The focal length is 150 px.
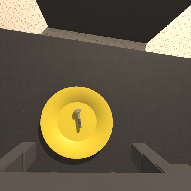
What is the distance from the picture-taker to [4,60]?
0.310 metres

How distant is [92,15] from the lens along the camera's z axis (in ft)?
2.610

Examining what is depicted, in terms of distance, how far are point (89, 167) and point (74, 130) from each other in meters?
0.090

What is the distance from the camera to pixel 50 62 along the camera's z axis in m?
0.319

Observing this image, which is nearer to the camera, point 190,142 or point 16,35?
point 16,35

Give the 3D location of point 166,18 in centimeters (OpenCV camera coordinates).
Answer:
(35.1, -38.1, 75.7)

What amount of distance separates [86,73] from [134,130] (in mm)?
166

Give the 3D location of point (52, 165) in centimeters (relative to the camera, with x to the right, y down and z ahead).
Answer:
(-9.6, 15.4, 31.3)

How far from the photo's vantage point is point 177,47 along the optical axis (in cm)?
108.0

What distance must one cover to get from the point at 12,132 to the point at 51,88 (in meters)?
0.129

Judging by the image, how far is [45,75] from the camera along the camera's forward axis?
0.317 m

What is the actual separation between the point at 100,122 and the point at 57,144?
0.103 meters

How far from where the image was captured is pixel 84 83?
1.064ft

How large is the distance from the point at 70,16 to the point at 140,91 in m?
0.713

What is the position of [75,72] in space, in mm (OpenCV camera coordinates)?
(-45, -52, 323)

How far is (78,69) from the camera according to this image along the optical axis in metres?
0.324

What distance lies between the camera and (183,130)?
34.1cm

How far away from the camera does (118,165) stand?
1.070ft

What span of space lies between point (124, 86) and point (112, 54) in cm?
7.7
